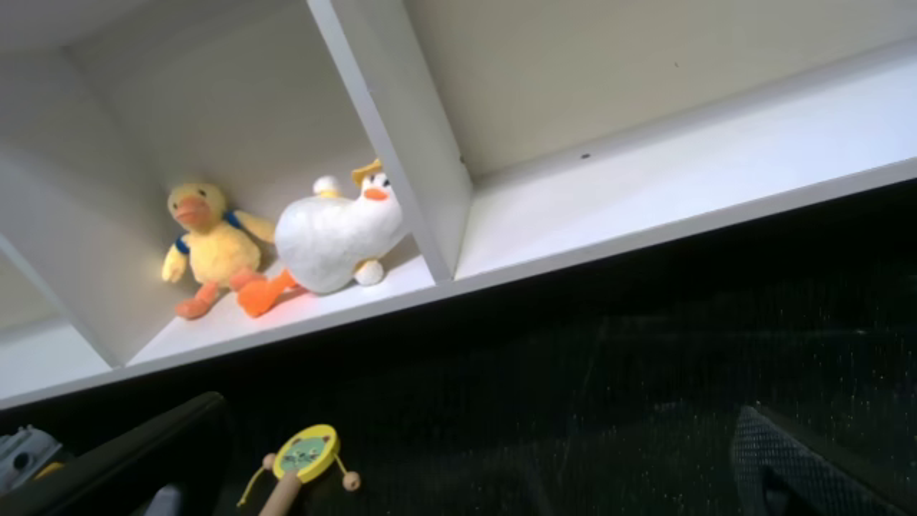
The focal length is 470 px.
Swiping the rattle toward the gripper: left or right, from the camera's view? right
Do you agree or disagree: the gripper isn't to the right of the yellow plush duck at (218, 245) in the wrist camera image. disagree
